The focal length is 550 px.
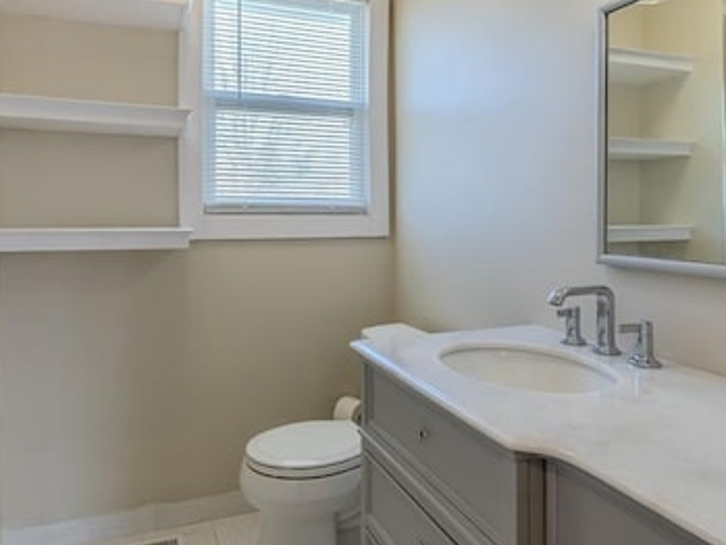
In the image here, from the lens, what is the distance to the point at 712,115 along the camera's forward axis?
44.5 inches

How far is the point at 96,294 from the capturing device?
2.06 m

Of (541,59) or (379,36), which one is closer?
(541,59)

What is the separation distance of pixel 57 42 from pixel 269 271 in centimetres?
117

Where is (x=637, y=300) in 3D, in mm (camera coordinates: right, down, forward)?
(647, 60, 1301)

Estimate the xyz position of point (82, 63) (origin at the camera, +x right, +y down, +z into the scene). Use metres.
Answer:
(-1.05, -0.79, 1.97)

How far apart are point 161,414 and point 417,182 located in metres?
1.38

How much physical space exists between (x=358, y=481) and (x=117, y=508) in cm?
103

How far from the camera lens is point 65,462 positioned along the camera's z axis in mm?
2086

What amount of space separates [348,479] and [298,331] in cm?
74

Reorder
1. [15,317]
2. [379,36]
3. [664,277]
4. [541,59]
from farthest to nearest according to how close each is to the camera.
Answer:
[379,36], [15,317], [541,59], [664,277]

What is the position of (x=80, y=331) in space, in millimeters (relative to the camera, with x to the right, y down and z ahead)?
(-1052, 210, 2049)

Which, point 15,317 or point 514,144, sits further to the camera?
point 15,317

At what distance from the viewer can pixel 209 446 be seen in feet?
7.44

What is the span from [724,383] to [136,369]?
1896 millimetres

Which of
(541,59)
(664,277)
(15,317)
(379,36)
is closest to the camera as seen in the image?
(664,277)

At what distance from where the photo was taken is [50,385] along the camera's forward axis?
2036 mm

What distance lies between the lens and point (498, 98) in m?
1.72

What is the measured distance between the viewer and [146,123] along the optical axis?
189cm

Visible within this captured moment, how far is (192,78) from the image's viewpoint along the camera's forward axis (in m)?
2.08

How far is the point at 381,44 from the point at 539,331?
150 centimetres

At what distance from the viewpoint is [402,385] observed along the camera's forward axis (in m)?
1.17
